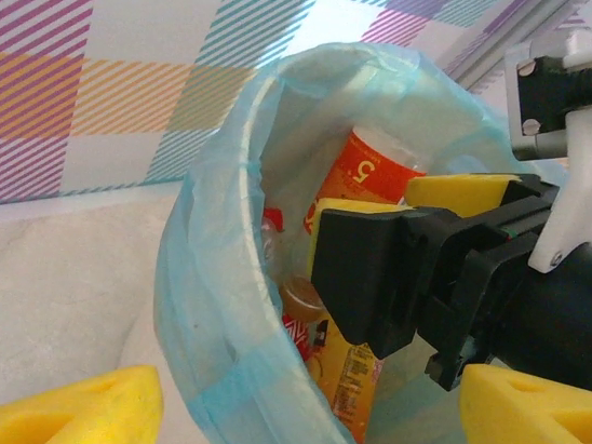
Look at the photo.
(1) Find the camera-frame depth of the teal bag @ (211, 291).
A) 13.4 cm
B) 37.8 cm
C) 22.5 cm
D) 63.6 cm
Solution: A
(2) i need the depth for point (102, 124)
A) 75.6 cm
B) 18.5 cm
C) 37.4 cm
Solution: C
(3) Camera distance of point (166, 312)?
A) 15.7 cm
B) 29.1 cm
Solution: A
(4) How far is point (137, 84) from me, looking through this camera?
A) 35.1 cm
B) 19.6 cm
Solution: A
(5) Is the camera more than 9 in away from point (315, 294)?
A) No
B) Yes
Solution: B
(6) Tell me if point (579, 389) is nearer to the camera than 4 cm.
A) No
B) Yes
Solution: A
